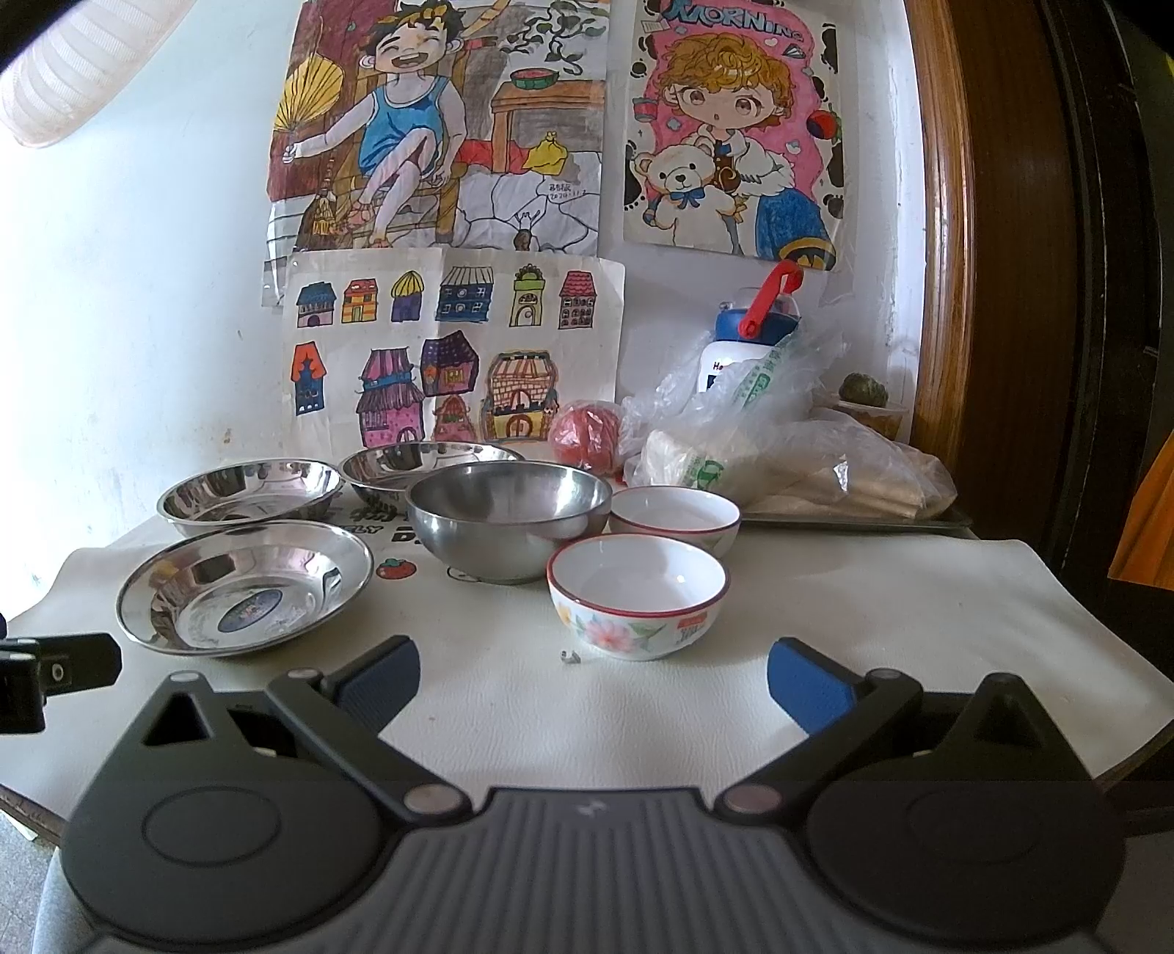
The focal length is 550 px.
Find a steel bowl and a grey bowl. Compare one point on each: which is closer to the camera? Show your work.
Steel bowl: at (495, 528), depth ≈ 27.0 cm
Grey bowl: at (254, 492), depth ≈ 41.0 cm
Compare the depths: 27.0 < 41.0
Closer: steel bowl
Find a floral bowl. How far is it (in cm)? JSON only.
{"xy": [633, 594], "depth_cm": 28.1}
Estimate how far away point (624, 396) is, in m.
0.570
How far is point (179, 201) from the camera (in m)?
0.426
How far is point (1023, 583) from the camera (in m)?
0.310
